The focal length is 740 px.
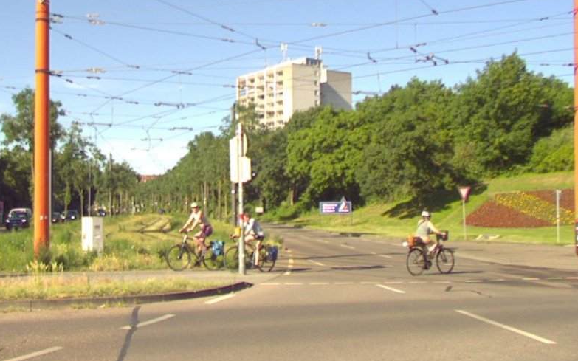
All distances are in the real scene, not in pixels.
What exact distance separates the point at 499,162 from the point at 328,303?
55728mm

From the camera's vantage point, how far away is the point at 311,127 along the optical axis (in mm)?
79649

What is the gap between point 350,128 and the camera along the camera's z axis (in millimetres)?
78756

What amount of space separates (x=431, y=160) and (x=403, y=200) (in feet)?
34.3

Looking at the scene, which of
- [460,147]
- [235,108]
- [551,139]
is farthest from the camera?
[460,147]

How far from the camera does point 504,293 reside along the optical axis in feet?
53.3

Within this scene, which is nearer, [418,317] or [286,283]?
[418,317]

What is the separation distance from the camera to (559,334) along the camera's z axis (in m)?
9.99

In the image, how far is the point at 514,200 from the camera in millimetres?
59389

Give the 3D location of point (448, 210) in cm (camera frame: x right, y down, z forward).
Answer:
(1197, 231, 6164)

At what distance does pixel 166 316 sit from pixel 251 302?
2477mm

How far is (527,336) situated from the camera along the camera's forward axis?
10.0 meters

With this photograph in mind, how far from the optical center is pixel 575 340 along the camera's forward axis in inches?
385

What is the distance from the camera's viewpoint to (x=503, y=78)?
6303 centimetres

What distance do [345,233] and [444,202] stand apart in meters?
10.2

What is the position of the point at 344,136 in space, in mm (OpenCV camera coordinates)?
(5054, -4202, 75275)

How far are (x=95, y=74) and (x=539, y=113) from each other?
5498 cm

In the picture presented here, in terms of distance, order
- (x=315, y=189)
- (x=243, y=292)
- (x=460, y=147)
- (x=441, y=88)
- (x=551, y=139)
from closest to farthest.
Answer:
(x=243, y=292) < (x=551, y=139) < (x=460, y=147) < (x=315, y=189) < (x=441, y=88)

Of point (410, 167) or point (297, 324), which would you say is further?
point (410, 167)

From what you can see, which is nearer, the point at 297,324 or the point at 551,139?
the point at 297,324

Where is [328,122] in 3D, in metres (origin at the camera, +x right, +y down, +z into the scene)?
(3.70, -5.65, 76.76)

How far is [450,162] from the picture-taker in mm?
69408

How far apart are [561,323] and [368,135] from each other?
2504 inches
